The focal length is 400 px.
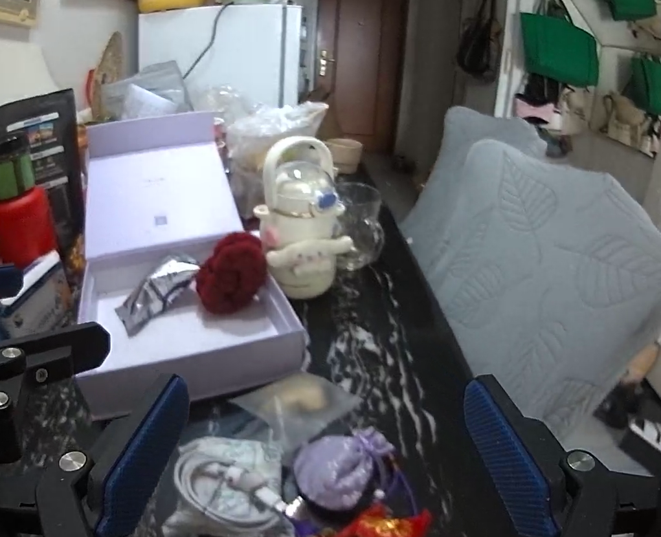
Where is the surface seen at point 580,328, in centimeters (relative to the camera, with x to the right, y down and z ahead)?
(27.6, 6.7, 37.5)

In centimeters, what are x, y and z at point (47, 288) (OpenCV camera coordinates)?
(-34.5, 2.5, 39.9)

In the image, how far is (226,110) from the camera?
875 mm

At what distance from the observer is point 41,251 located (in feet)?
1.408

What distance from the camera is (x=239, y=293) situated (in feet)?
1.482

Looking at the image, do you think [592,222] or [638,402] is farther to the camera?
[638,402]

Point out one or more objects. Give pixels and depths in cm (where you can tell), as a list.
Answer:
- clear pouch (300, 400)
- packet (223, 485): 23.5 cm
- open lilac box (180, 336): 42.7 cm
- lilac drawstring pouch (342, 469): 26.8 cm
- cream Cinnamoroll bottle (302, 219): 44.8 cm
- dark red knitted flower (232, 270): 43.6 cm

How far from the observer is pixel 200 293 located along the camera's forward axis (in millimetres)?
454

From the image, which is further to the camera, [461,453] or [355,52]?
[355,52]

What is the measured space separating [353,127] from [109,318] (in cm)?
387.7

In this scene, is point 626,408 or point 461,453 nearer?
point 461,453

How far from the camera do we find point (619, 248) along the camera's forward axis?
0.363 meters

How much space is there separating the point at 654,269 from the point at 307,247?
0.376 meters

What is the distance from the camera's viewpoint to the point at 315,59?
3.530 m

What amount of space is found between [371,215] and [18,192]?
47.3 centimetres

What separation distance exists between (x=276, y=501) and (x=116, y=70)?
37.70 inches

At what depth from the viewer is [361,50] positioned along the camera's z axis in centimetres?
356.3

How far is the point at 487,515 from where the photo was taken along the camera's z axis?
10.26 inches
